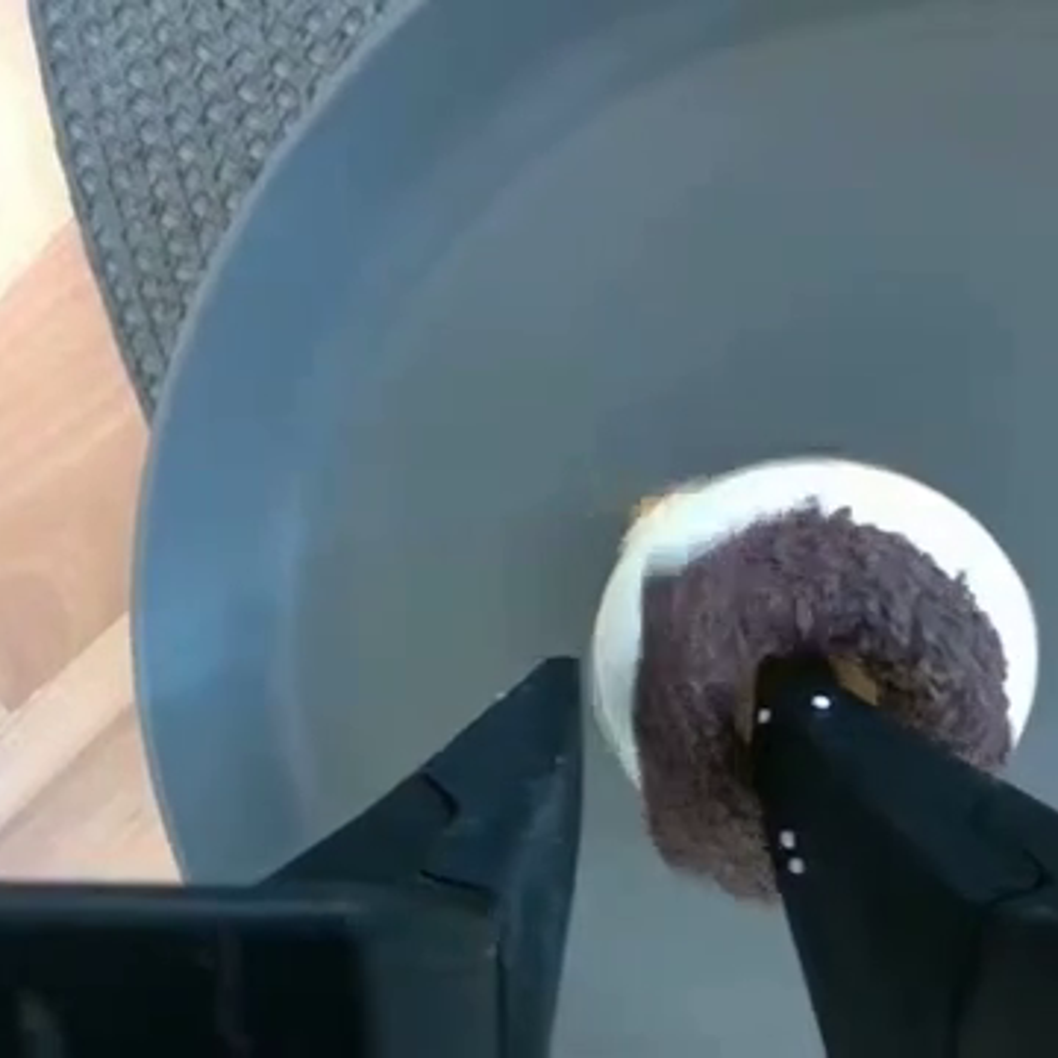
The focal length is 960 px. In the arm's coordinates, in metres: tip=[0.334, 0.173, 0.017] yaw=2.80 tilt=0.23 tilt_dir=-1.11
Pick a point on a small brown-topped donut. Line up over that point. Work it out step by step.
Small brown-topped donut: pixel (853, 583)
Where the gripper would land: (642, 705)
Error right in the picture ≈ 0.021 m
Error up in the picture ≈ 0.018 m
Picture right, in the arm's axes = (cos(yaw), sin(yaw)) = (cos(2.80), sin(2.80)) = (-0.942, 0.335)
Picture up, in the arm's axes = (-sin(yaw), cos(yaw)) = (-0.335, -0.942)
Move = error right · picture right + error up · picture up = 0.021 · (-0.942, 0.335) + 0.018 · (-0.335, -0.942) = (-0.026, -0.010) m
New position = tip + move = (0.334, 0.173) + (-0.026, -0.010) = (0.308, 0.163) m
Distance to move = √((-0.026)² + (-0.010)²) = 0.028 m
Lined up before moving (within 0.02 m)? 0.028 ≥ 0.02, so no
